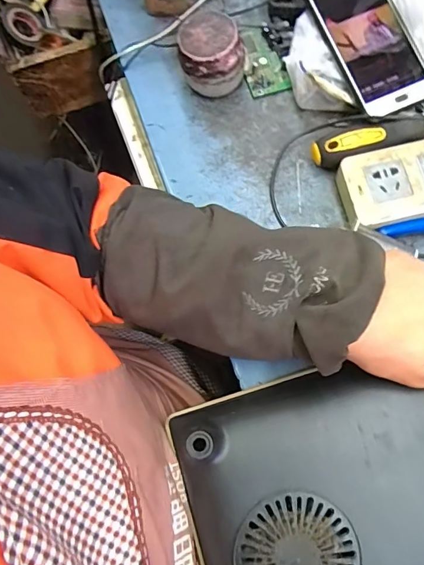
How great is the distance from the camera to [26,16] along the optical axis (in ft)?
2.147

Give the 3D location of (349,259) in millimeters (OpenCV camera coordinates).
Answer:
(99, -16, 310)

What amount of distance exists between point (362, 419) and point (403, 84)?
0.317 meters

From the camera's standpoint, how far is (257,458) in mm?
325

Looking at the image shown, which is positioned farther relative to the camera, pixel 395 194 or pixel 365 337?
pixel 395 194

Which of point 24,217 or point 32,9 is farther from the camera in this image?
point 32,9

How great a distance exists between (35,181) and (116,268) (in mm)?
81

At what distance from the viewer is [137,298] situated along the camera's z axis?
35.3cm

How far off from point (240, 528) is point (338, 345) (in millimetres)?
153

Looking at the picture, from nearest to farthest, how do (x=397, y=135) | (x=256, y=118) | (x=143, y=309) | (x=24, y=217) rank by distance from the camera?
(x=24, y=217) < (x=143, y=309) < (x=397, y=135) < (x=256, y=118)

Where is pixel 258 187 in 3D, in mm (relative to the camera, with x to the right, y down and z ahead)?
(48, -93, 441)

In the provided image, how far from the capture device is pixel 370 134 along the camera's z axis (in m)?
0.410

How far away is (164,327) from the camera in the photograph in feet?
1.167

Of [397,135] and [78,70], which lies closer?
[397,135]

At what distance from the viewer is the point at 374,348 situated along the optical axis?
304 millimetres

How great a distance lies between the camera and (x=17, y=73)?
60.9 centimetres

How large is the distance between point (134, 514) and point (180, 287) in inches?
5.95

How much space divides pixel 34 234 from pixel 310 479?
0.259 m

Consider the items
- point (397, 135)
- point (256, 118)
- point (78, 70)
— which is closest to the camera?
point (397, 135)

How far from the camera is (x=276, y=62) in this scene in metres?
0.476

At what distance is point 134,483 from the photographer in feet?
0.874

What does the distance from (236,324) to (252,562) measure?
0.170 meters

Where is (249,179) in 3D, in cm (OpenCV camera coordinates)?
(3.8, -10.1, 44.3)
